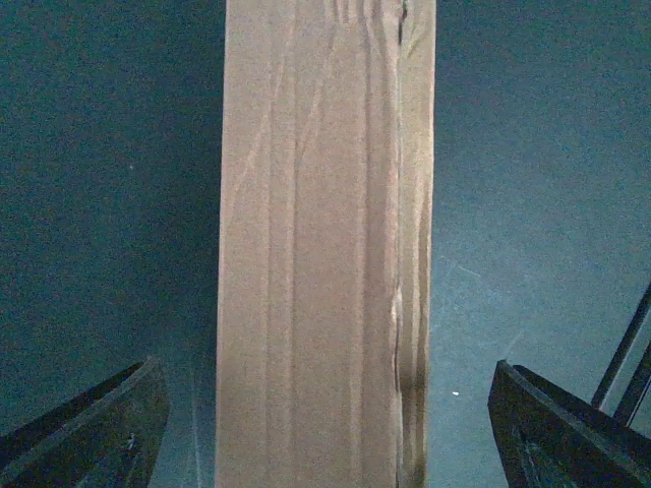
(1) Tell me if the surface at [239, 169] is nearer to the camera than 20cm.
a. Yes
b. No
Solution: a. Yes
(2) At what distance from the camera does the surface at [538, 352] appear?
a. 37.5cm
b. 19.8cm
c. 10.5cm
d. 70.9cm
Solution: b. 19.8cm
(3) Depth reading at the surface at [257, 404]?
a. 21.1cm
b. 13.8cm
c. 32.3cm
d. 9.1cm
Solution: d. 9.1cm
